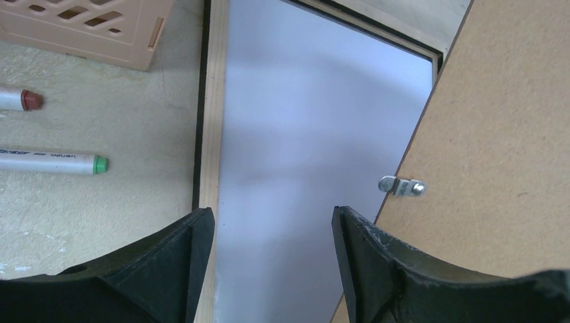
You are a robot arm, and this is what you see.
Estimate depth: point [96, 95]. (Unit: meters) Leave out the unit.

0.198

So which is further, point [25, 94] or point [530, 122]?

point [25, 94]

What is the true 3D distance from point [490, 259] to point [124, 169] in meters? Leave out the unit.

0.228

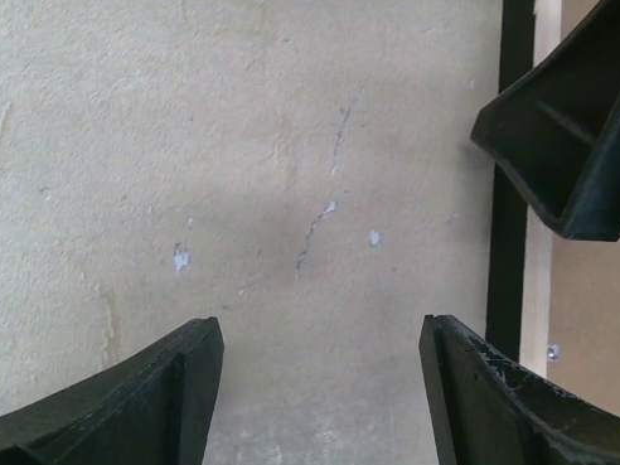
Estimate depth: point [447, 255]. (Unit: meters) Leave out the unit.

0.216

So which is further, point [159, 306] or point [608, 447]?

point [159, 306]

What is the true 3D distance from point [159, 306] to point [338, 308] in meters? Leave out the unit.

0.062

